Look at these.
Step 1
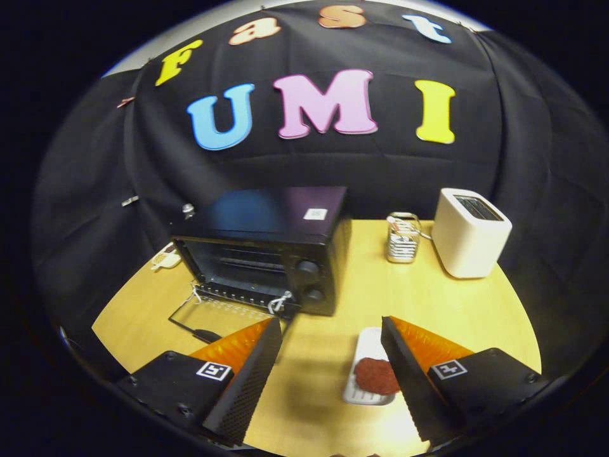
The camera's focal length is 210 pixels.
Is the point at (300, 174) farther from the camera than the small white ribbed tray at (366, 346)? Yes.
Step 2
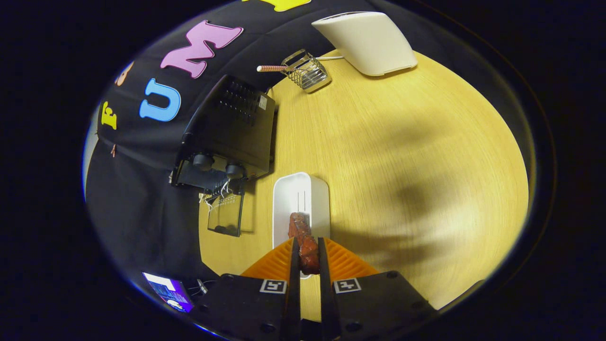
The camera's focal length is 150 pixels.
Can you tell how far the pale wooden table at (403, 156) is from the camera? 16.4 centimeters.
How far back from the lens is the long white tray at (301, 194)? 23.9 centimeters.
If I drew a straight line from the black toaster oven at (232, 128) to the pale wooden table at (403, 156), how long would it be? 28.3 centimeters.
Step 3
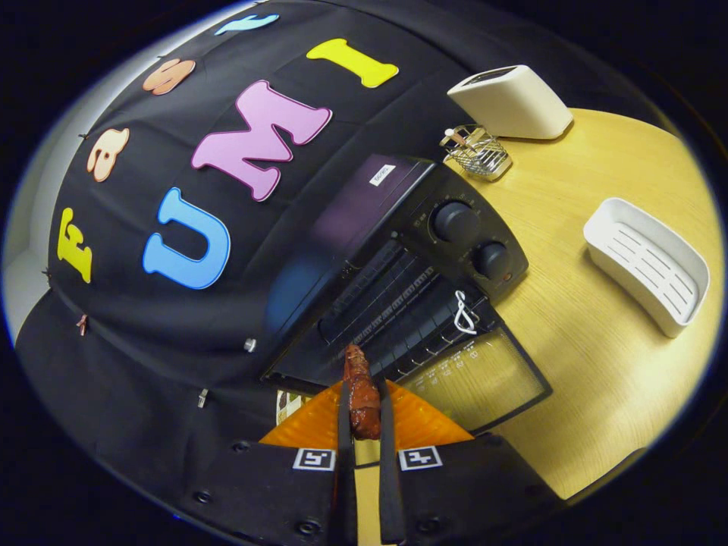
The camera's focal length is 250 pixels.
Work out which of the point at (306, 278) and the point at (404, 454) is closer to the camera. The point at (404, 454).
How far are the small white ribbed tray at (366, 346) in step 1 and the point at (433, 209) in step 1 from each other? 72.8 centimeters.
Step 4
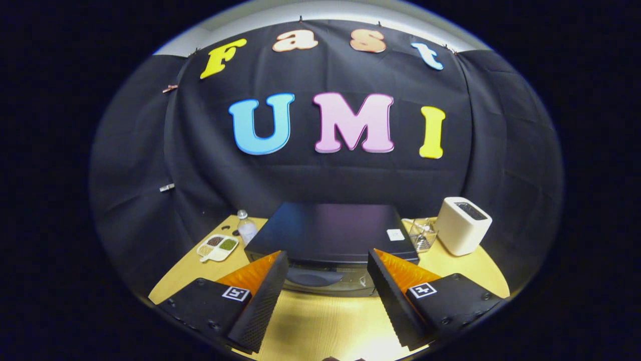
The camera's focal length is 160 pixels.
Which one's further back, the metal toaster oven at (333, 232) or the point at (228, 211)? The point at (228, 211).
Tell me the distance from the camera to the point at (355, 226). 34.2 centimeters.
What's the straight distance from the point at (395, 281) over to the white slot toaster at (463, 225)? 48.6 centimeters.
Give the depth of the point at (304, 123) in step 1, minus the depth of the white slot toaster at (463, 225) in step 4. 30.9 centimeters.
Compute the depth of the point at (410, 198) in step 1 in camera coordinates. 73.5 centimeters.
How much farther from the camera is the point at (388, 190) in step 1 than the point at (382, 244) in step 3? 56.1 centimeters.
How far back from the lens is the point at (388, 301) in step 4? 7.4 centimeters.
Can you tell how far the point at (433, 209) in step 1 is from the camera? 73.5 centimeters.
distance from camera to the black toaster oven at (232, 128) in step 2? 25.3 centimeters.
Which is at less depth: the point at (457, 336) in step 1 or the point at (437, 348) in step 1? The point at (437, 348) in step 1.
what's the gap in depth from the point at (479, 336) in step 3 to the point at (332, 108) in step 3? 29.6 centimeters.
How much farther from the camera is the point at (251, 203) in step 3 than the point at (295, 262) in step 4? 39.3 centimeters.
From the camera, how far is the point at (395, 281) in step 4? 8.4 centimeters.
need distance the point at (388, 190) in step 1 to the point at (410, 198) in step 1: 9.7 centimeters.
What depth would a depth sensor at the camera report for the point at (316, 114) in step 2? 29.1 centimeters.
